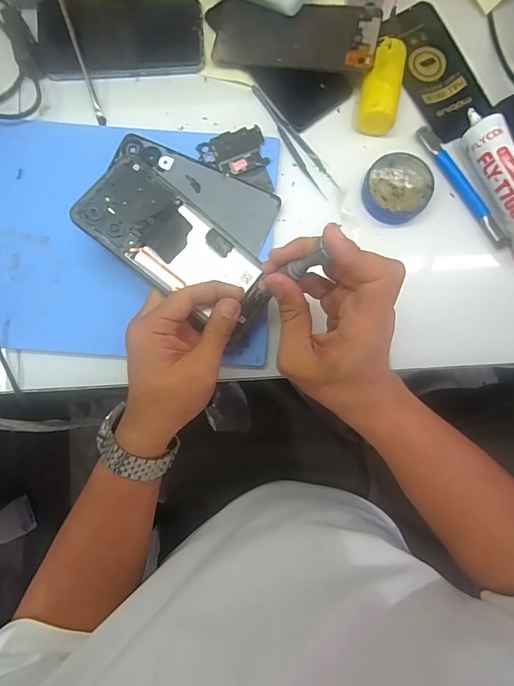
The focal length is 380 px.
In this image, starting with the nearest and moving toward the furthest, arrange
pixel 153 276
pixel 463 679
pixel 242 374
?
pixel 463 679 < pixel 153 276 < pixel 242 374

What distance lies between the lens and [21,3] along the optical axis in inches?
15.36

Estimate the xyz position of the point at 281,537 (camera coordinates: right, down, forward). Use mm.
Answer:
(22, 172, 339)

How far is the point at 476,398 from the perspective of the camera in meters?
0.730

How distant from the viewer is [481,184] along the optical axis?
36.7cm

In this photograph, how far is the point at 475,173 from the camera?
367mm

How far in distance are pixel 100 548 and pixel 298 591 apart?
6.32 inches

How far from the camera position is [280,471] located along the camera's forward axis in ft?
1.680

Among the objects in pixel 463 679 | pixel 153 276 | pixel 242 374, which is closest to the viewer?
pixel 463 679

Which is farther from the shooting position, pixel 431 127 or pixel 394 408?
pixel 431 127

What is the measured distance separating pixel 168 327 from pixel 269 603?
0.680 feet

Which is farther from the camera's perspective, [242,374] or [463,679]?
[242,374]

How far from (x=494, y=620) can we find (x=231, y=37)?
0.544 metres

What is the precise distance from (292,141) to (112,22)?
42.9cm

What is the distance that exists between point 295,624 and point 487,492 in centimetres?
17.9

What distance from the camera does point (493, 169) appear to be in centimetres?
34.9

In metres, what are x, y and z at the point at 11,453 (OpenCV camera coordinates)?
(-0.660, 0.297, 1.034)

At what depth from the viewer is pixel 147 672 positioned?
0.218m

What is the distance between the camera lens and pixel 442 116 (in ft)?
1.270

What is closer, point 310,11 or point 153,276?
point 153,276

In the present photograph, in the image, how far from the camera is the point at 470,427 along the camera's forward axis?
2.298 ft

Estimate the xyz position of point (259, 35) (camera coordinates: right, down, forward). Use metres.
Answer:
(0.003, -0.296, 0.372)

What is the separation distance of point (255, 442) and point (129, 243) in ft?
1.017
